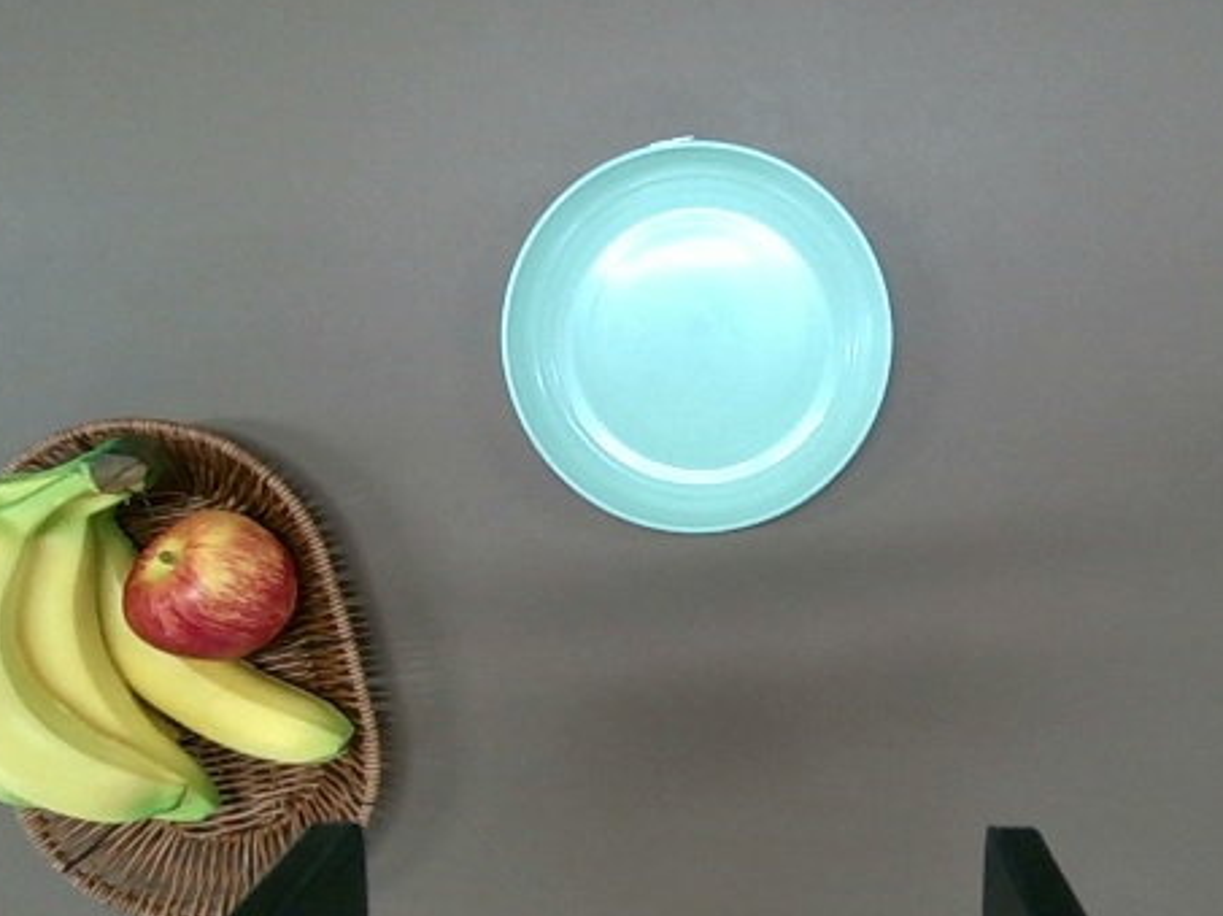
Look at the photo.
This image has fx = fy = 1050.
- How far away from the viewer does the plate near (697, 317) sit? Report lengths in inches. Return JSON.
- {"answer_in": 22}
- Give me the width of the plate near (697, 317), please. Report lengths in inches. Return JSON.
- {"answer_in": 8}
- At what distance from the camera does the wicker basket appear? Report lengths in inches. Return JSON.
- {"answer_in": 23}
